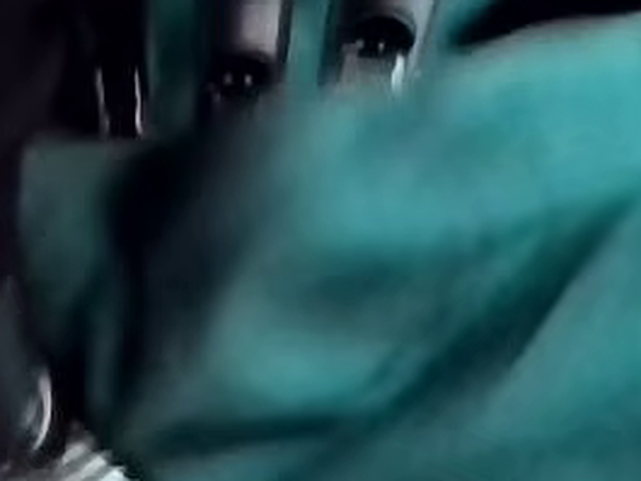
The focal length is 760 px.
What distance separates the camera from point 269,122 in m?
0.089

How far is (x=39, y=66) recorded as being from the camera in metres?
0.056

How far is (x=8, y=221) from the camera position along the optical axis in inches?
2.57

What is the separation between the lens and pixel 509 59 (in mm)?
94

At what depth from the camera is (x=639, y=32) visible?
0.312 ft

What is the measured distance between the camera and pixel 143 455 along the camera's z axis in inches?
3.77
